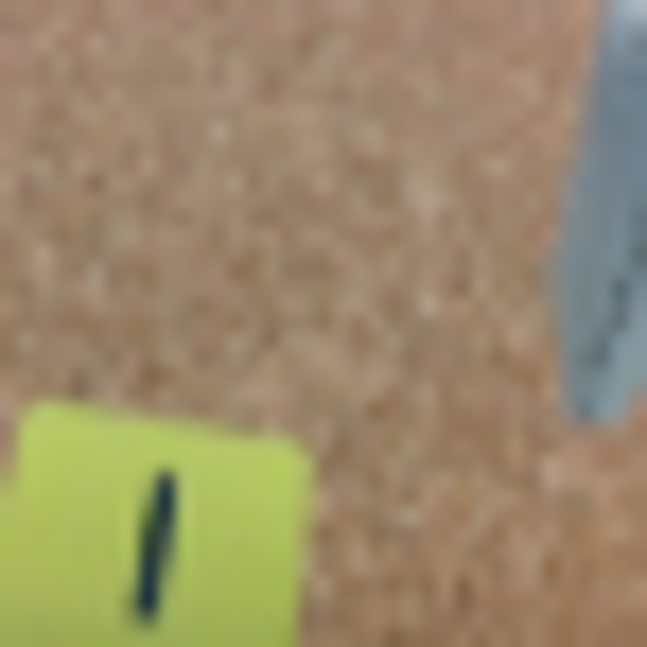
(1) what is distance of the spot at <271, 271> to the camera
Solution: 11.1 inches.
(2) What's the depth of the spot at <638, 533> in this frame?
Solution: That's 10.2 inches.
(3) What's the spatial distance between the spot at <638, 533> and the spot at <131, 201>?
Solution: Roughly 3.6 inches in a straight line.
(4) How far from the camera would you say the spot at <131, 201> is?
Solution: I'd estimate 11.3 inches.
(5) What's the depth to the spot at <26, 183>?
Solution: The camera is 11.2 inches from the spot at <26, 183>.
